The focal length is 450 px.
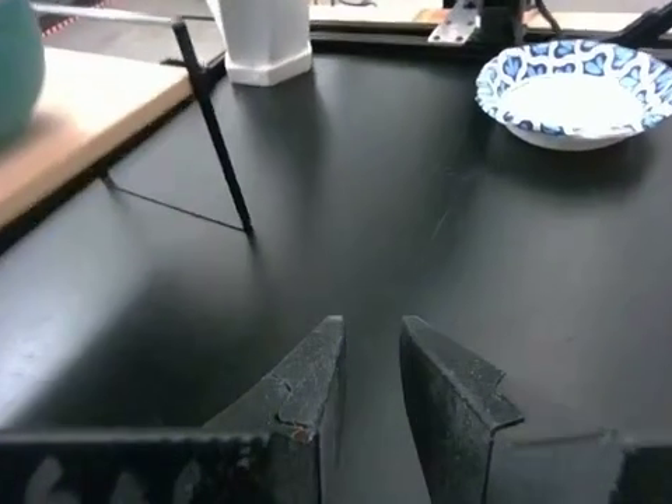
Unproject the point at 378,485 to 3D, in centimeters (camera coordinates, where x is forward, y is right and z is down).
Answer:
(25.3, 2.4, 13.1)

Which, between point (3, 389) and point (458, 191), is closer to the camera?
point (3, 389)

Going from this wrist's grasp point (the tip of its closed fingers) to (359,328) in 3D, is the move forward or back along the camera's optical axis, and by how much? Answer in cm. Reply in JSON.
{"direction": "forward", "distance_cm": 21.9}

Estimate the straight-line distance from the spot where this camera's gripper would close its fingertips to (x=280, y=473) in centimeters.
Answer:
7.5

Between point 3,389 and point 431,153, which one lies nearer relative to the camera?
point 3,389

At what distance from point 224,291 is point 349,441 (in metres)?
0.160

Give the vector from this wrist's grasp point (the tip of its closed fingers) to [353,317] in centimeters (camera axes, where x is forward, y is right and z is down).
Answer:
(22.6, 0.4, 2.8)

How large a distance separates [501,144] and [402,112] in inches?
4.90

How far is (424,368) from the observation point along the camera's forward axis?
3.16 inches

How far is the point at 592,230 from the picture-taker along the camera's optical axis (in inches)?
14.43

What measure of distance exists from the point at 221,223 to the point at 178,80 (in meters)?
0.152

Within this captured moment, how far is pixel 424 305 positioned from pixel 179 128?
1.323ft

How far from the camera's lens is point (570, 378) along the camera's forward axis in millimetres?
282

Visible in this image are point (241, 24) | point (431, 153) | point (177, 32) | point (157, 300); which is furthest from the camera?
point (241, 24)

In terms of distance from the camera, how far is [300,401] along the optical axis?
0.214 feet

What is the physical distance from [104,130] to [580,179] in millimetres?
387

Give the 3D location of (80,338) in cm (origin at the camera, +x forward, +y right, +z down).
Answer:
(35.4, -20.2, 6.8)

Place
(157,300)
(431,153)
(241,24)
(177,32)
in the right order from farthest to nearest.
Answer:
(241,24) → (431,153) → (157,300) → (177,32)

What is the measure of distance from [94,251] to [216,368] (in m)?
0.197

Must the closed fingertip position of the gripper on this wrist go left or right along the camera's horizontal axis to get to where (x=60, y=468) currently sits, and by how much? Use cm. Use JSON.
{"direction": "left", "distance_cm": 3.1}

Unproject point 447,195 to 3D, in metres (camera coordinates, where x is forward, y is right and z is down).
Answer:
(0.417, 0.102, -0.052)

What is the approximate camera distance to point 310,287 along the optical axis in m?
0.361

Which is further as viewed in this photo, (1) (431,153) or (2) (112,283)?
(1) (431,153)

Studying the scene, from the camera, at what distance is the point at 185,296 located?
0.371m

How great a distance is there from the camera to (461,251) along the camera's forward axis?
368 mm

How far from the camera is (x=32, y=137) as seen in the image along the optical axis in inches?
10.69

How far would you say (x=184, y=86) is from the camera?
31.4 cm
